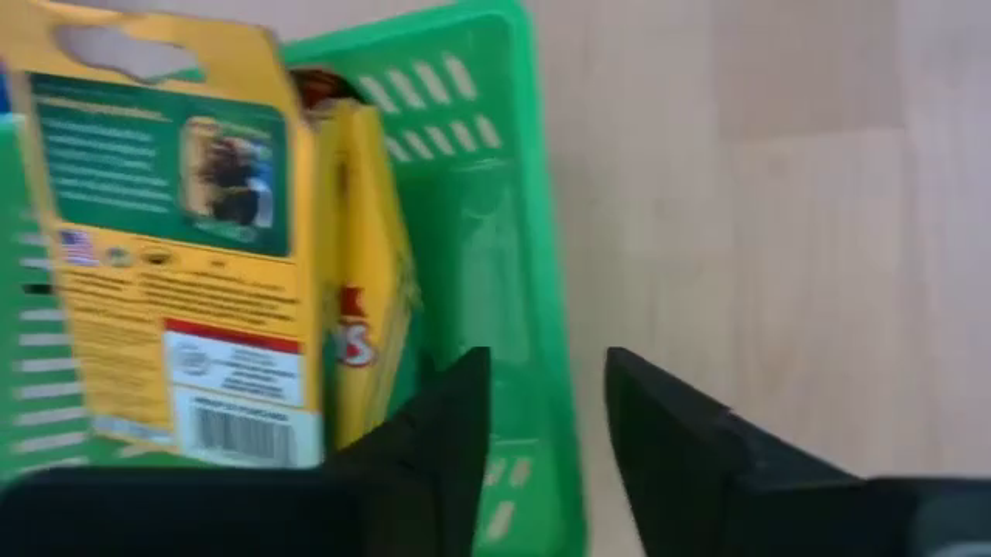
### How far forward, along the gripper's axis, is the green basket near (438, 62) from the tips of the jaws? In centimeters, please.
The forward offset of the green basket near (438, 62) from the gripper's fingertips along the gripper's axis is 2.1 centimeters.

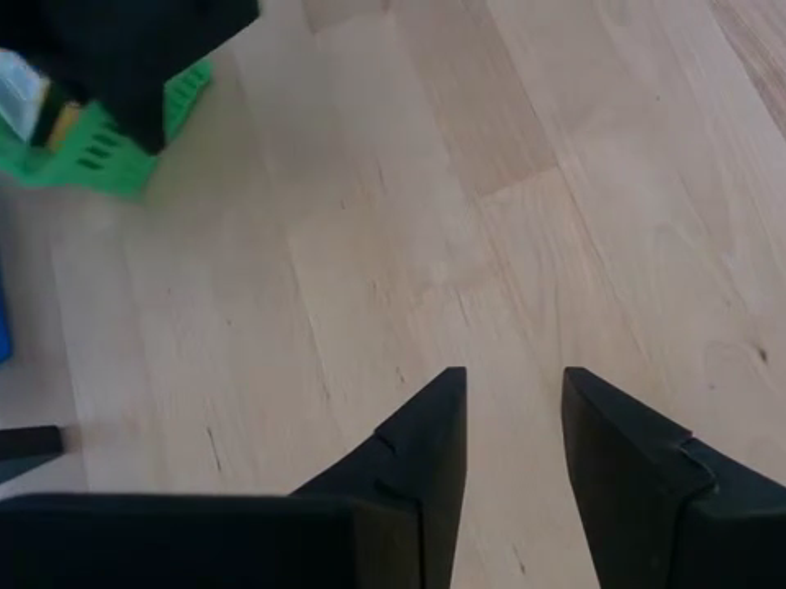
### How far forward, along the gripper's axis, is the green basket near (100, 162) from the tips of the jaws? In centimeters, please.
The forward offset of the green basket near (100, 162) from the gripper's fingertips along the gripper's axis is 18.4 centimeters.

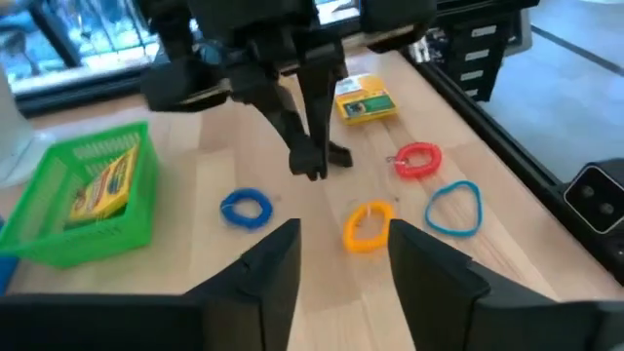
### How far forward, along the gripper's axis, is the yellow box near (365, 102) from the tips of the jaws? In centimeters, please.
The forward offset of the yellow box near (365, 102) from the gripper's fingertips along the gripper's axis is 32.9 centimeters.

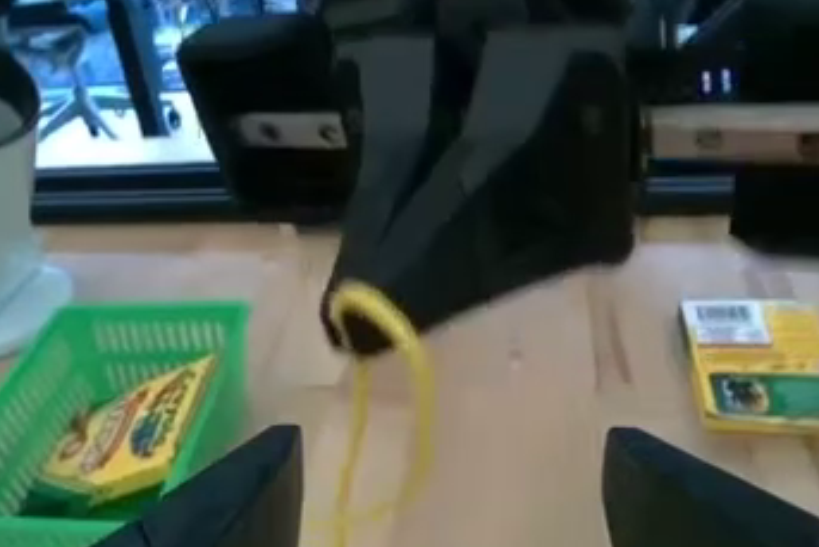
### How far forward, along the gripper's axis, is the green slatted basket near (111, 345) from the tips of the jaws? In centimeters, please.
The forward offset of the green slatted basket near (111, 345) from the gripper's fingertips along the gripper's axis is 30.7 centimeters.

